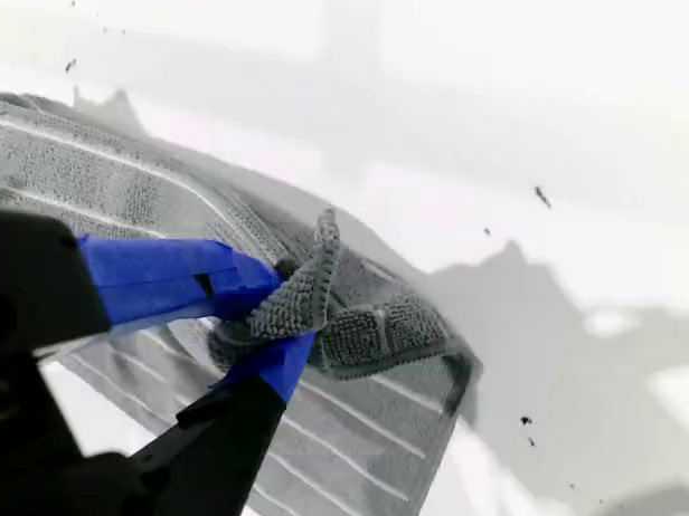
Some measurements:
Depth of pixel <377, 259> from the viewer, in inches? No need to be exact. 7 in
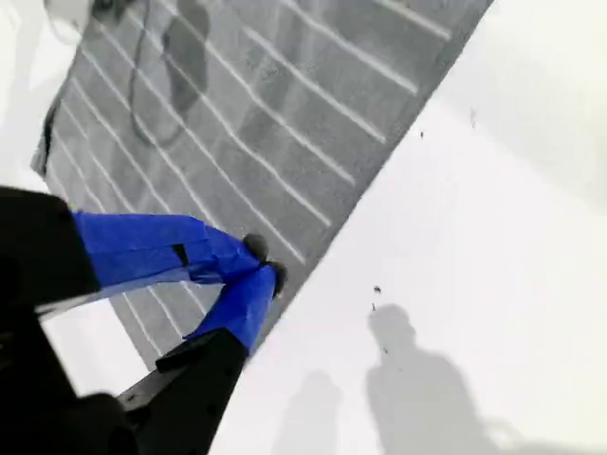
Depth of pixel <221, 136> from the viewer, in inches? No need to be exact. 11 in
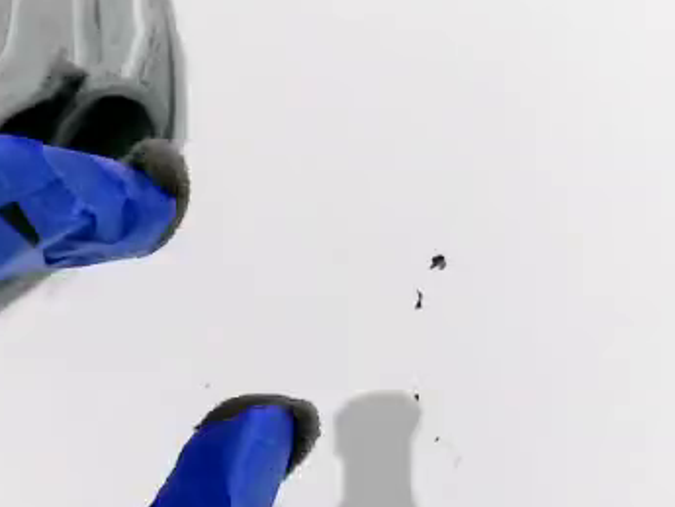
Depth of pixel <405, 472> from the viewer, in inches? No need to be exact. 7 in
